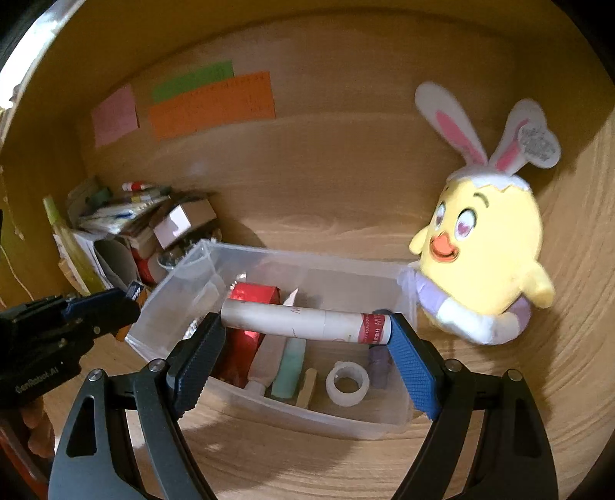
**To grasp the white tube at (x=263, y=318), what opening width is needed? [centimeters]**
1.5 centimeters

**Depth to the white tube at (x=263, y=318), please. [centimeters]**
10.9 centimeters

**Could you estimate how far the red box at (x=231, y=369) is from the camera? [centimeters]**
21.8 centimeters

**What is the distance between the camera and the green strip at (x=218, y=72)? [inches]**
8.9 inches

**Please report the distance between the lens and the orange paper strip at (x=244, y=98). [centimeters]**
24.7 centimeters

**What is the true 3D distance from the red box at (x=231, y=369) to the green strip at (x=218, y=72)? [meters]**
0.356 meters

